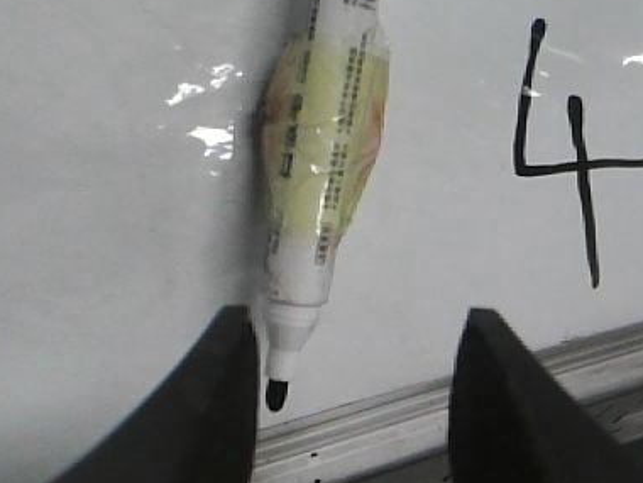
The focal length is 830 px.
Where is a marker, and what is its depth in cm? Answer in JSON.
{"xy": [325, 95], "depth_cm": 17.7}
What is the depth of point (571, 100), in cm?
23.3
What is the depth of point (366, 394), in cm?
22.2
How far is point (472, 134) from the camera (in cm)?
22.2
